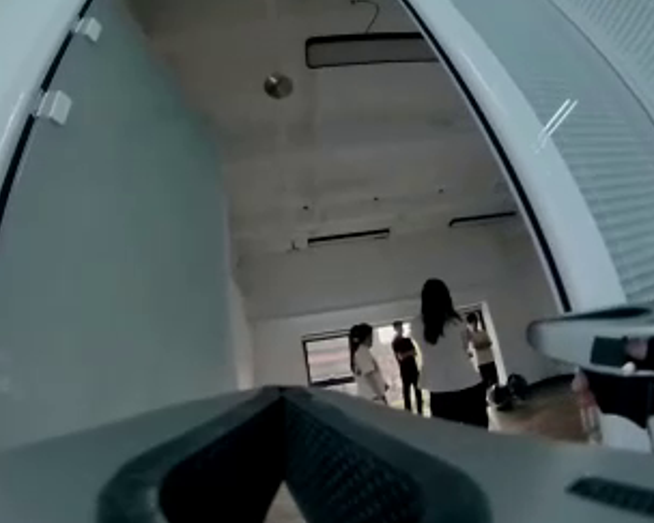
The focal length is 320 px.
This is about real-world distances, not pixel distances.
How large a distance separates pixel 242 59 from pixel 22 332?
2621 mm

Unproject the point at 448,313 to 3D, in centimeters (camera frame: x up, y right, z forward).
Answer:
(-39.1, 90.6, 238.4)

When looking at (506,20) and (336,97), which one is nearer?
(506,20)

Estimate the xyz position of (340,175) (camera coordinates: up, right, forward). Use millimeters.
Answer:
(1142, 198, 4220)

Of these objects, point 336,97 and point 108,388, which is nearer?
point 108,388

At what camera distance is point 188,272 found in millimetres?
1030

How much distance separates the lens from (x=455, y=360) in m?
2.265

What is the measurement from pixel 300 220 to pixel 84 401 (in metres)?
4.571

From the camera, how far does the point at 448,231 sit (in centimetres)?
596.3

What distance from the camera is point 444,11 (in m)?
0.579

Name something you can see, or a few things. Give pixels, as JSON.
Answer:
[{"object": "glass door", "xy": [106, 304]}]

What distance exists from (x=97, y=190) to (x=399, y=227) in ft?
16.800

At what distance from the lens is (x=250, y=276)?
5.344 meters

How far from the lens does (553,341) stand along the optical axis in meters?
0.219

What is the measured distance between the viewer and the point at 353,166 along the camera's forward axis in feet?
13.392

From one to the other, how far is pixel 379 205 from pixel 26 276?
485.4cm

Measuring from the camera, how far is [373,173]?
4320 millimetres

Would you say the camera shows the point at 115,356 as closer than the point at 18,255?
No
